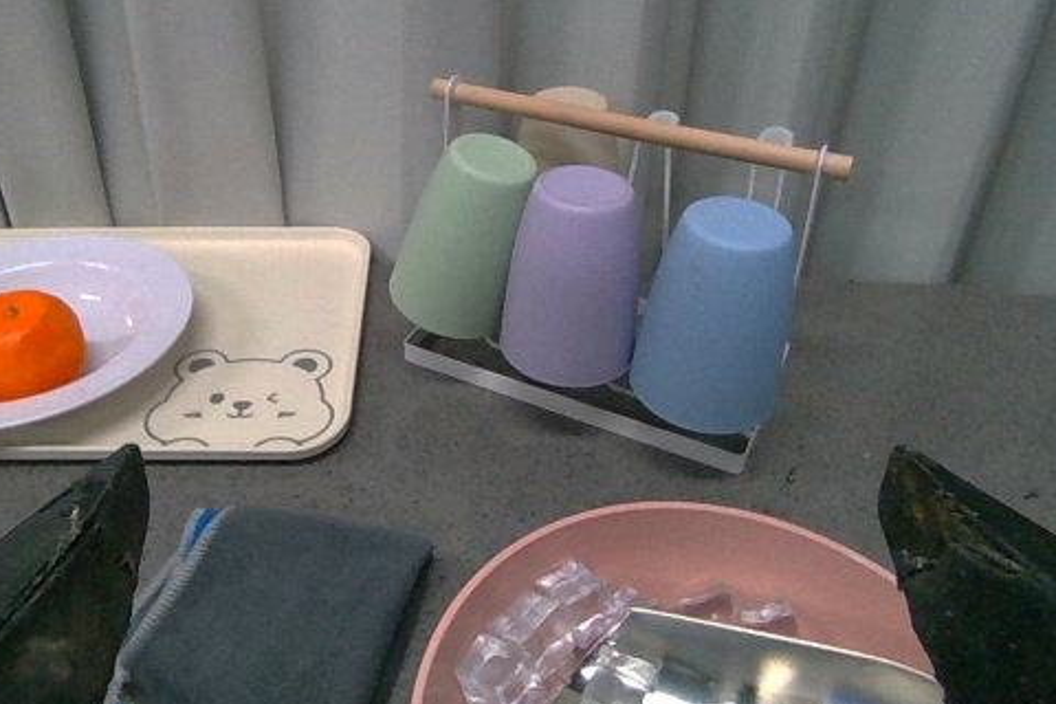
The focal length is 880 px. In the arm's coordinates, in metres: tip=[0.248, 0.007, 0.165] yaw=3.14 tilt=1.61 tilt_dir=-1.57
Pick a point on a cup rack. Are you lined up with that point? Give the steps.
Cup rack: pixel (610, 405)
Spot straight below the gripper: below the picture
Error right in the picture: about 0.095 m
Error up in the picture: about 0.352 m
Picture right, in the arm's axes = (cos(yaw), sin(yaw)) = (cos(3.14), sin(3.14)) = (-1.000, 0.002)
Picture up, in the arm's axes = (-sin(yaw), cos(yaw)) = (-0.002, -1.000)
Move = error right * picture right + error up * picture up = 0.095 * (-1.000, 0.002) + 0.352 * (-0.002, -1.000) = (-0.096, -0.352) m
Target = tip + move = (0.248, 0.007) + (-0.096, -0.352) = (0.152, -0.345) m
Length of the move = sqrt((-0.096)^2 + (-0.352)^2) = 0.365 m
Lined up (within 0.02 m)? 0.365 >= 0.02, so no
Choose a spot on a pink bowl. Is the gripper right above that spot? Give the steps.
Pink bowl: pixel (665, 548)
Spot straight below the gripper: below the picture
Error right in the picture: about 0.081 m
Error up in the picture: about 0.176 m
Picture right, in the arm's axes = (cos(yaw), sin(yaw)) = (cos(3.14), sin(3.14)) = (-1.000, 0.002)
Picture up, in the arm's axes = (-sin(yaw), cos(yaw)) = (-0.002, -1.000)
Move = error right * picture right + error up * picture up = 0.081 * (-1.000, 0.002) + 0.176 * (-0.002, -1.000) = (-0.081, -0.176) m
Target = tip + move = (0.248, 0.007) + (-0.081, -0.176) = (0.167, -0.169) m
Length of the move = sqrt((-0.081)^2 + (-0.176)^2) = 0.194 m
Lined up (within 0.02 m)? 0.194 >= 0.02, so no
